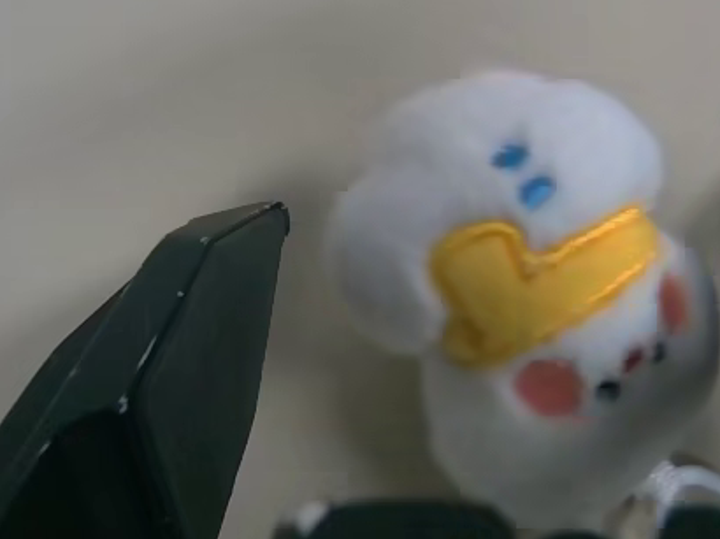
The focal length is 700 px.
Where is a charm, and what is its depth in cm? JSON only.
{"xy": [522, 288], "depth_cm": 8.7}
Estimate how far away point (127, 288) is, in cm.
6.9
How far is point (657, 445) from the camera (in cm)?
9.5
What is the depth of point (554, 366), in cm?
8.7
